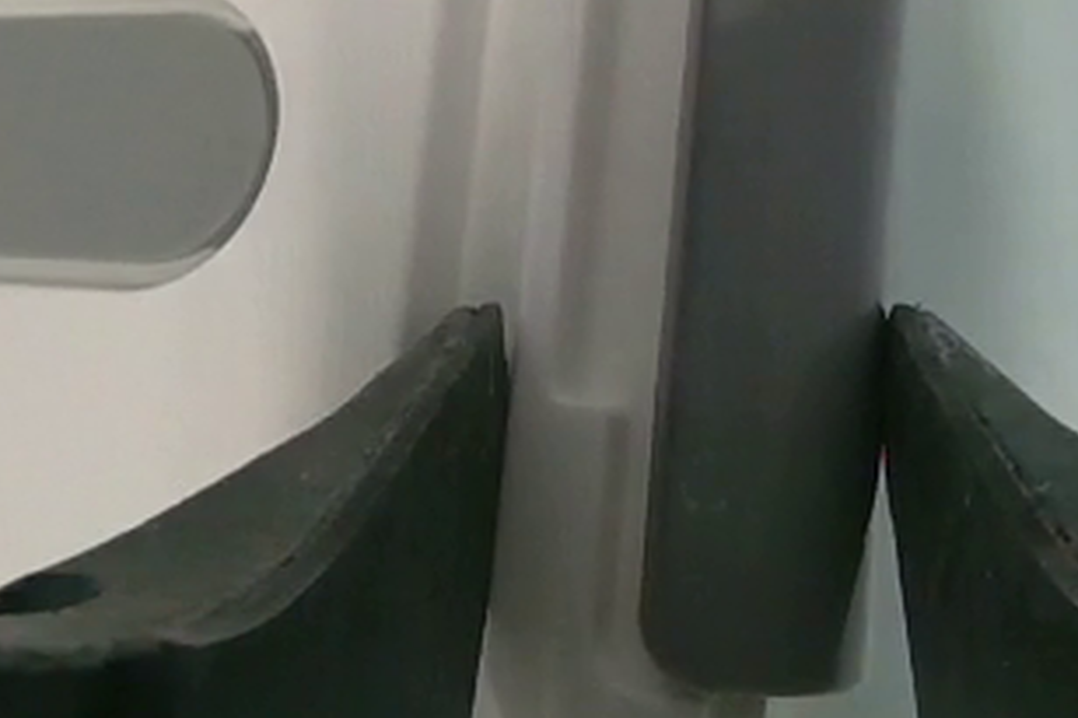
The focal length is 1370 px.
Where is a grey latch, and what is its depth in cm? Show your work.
Pixel: (768, 432)
Endpoints: (682, 178), (885, 197)
Size in the image = √((885 − 682)² + (197 − 178)²) = 204 px
Real size ≈ 2.1 cm
Depth = focal length × real size / size in the image = 1370 × 2.1 / 204 = 14.1 cm
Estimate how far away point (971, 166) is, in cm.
28.0
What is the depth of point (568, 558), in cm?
14.1
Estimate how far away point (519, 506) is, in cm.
14.2
